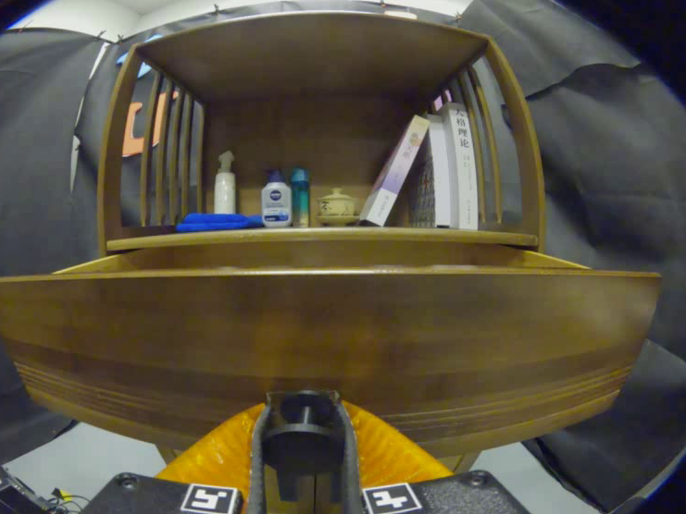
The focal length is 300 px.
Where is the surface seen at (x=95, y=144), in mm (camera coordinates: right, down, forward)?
(-921, -556, 768)

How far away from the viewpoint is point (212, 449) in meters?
0.077

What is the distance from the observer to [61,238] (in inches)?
27.45

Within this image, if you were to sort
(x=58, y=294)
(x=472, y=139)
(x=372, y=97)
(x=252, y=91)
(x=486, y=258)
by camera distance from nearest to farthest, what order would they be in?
(x=58, y=294) → (x=486, y=258) → (x=472, y=139) → (x=252, y=91) → (x=372, y=97)

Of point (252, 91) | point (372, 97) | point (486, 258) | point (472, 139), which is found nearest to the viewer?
point (486, 258)

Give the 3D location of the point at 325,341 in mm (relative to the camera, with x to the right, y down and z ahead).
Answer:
(-7, 43, 129)

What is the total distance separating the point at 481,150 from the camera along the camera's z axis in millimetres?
428

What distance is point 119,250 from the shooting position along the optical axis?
0.288 meters

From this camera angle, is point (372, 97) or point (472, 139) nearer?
point (472, 139)

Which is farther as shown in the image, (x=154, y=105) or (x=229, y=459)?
(x=154, y=105)

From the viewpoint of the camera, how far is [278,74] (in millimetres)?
469

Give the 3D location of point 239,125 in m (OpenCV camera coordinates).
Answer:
(-0.223, -0.356, 0.592)

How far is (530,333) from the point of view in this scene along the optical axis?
13.2 cm

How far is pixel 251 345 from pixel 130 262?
0.854ft

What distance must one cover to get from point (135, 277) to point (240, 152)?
0.574 metres

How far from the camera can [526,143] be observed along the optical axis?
296mm

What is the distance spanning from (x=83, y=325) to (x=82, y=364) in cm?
3.4

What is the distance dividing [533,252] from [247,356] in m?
0.304

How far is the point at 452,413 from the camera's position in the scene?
0.448ft

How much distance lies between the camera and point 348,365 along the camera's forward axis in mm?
131

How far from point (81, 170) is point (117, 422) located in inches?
47.26

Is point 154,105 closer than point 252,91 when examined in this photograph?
Yes

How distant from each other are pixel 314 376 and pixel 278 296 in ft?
0.158
